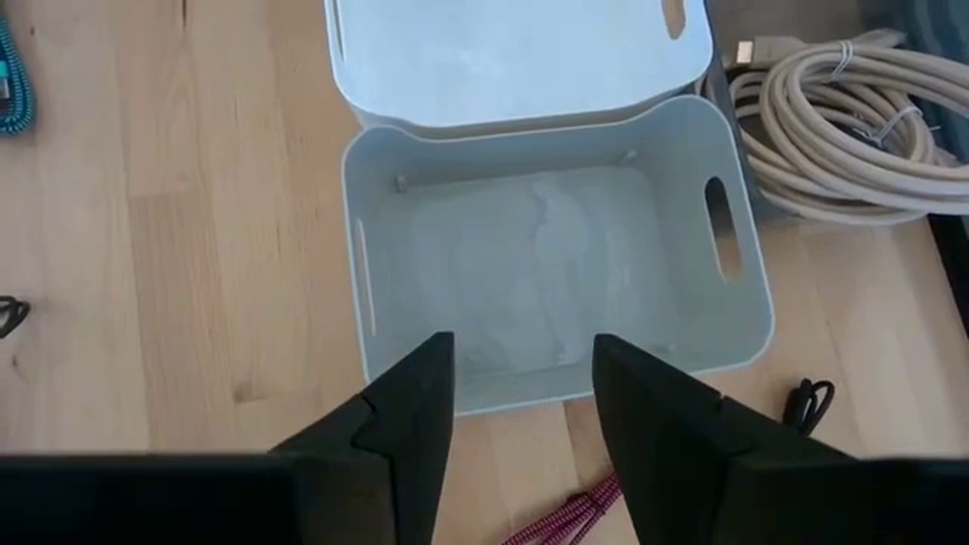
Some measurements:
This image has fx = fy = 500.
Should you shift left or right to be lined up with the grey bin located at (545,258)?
Confirmed: right.
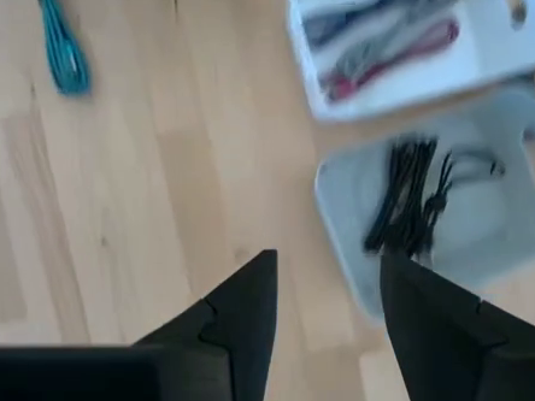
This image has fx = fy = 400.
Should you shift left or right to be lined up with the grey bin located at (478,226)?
Confirmed: right.
